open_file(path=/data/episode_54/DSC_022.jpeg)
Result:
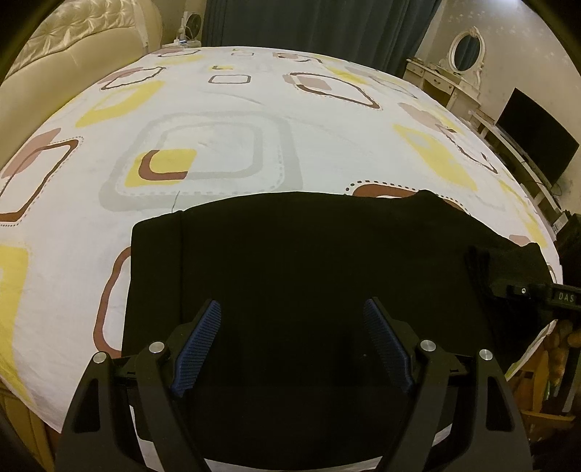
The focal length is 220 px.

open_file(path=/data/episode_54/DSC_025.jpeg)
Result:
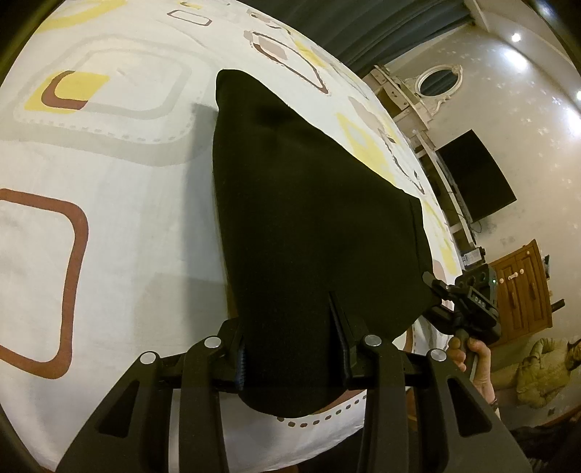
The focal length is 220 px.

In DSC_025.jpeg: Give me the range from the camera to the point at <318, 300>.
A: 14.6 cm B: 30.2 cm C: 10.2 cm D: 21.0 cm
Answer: C: 10.2 cm
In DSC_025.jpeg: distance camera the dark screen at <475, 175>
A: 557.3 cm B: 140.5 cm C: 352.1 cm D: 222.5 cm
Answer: B: 140.5 cm
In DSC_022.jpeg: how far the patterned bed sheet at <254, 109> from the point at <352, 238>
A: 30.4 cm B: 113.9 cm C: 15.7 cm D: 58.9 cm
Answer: A: 30.4 cm
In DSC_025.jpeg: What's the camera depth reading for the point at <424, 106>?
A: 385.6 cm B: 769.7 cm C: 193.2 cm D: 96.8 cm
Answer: C: 193.2 cm
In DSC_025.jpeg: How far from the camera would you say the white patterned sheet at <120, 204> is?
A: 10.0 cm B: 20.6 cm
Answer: A: 10.0 cm
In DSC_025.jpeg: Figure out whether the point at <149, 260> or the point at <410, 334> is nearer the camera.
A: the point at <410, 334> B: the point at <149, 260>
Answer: B: the point at <149, 260>
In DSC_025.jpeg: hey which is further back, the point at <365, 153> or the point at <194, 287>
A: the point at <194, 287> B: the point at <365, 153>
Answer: B: the point at <365, 153>
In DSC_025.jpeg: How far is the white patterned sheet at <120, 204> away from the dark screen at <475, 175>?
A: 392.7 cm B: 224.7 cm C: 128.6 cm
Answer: B: 224.7 cm
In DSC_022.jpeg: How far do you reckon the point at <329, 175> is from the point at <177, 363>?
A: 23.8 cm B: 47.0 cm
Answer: A: 23.8 cm
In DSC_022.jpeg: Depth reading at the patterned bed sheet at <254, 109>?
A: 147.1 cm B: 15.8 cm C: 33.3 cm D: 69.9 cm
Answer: C: 33.3 cm
